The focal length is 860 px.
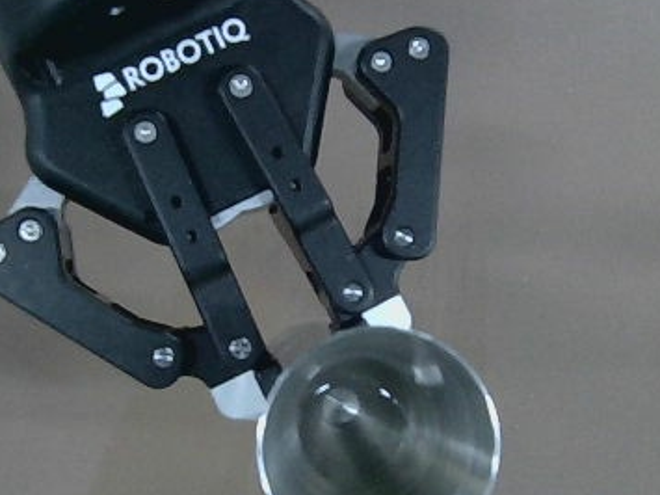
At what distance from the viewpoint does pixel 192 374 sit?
215mm

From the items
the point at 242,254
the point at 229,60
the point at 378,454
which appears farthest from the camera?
the point at 242,254

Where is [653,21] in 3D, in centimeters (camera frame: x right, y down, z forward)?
(18.6, -12.9, 51.1)

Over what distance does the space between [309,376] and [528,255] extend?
28.8cm

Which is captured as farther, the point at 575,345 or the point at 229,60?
the point at 575,345

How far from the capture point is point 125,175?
0.213m

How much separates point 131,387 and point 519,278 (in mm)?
201

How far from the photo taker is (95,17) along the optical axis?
0.200 metres

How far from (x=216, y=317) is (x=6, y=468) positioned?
21.9 cm

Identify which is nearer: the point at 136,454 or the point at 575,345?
the point at 136,454

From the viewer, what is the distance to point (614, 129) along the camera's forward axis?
0.481 m

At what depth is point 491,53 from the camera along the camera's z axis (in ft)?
1.609

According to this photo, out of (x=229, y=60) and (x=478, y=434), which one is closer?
(x=478, y=434)

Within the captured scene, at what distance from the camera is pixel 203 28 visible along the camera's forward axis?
0.712ft

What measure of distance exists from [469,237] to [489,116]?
0.240 feet

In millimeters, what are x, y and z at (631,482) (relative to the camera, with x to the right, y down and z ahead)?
(143, 112, 408)

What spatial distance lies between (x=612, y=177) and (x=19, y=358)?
318 millimetres

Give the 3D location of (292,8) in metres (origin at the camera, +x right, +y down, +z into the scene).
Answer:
(-0.010, -0.060, 0.222)

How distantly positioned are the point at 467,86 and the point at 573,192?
8.2 centimetres

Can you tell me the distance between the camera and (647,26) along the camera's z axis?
20.04 inches

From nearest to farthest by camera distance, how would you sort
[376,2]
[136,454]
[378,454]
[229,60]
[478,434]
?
1. [478,434]
2. [378,454]
3. [229,60]
4. [136,454]
5. [376,2]

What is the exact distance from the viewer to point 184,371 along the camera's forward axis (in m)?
0.213

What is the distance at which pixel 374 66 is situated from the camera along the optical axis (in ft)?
0.731
